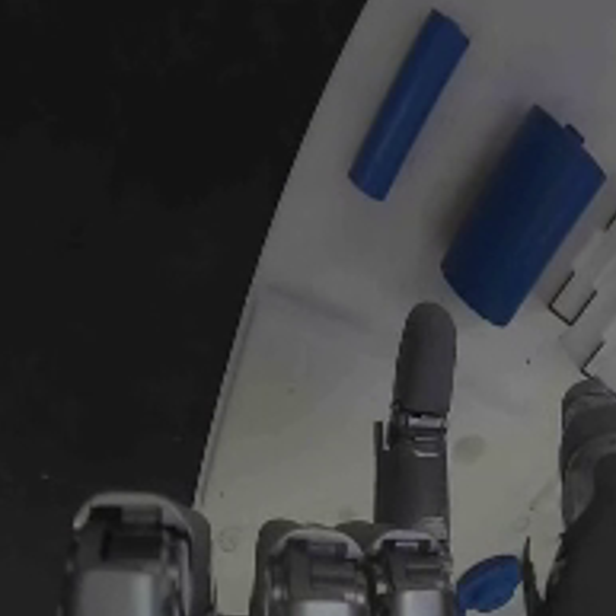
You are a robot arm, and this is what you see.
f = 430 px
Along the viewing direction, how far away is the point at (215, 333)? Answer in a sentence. The point at (215, 333) sits 18.6cm from the camera.
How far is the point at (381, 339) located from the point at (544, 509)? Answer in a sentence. The segment joining the point at (381, 339) and the point at (544, 509) has a length of 17.2cm.
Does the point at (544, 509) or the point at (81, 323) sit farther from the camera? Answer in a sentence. Of the point at (544, 509) and the point at (81, 323), the camera is farther from the point at (544, 509).
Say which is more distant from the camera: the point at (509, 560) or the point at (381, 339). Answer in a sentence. Out of the point at (509, 560) and the point at (381, 339), the one further from the camera is the point at (509, 560).
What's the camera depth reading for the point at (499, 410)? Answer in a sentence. In camera coordinates, the point at (499, 410) has a depth of 19.7cm.
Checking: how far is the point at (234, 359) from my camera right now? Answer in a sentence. The photo places the point at (234, 359) at a depth of 17.7cm.
